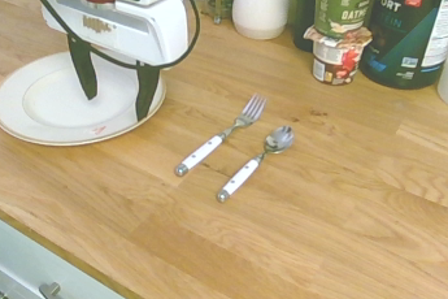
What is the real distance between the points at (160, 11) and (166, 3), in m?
0.016
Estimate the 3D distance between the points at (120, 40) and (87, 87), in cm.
11.8
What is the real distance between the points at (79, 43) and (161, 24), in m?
0.154
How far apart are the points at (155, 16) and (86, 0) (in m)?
0.090
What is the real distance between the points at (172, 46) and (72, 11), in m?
0.142
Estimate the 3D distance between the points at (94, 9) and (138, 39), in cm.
6.8
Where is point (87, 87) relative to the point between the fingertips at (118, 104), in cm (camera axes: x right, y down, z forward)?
-4.2, -2.3, 0.0
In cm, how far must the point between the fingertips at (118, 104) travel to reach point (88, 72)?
5.7
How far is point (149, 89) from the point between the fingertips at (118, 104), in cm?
7.1
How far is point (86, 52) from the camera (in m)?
0.646
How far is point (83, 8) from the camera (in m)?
0.593
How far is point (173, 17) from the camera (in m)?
0.540
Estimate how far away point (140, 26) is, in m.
0.557
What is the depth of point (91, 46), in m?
0.651
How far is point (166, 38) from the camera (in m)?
0.538
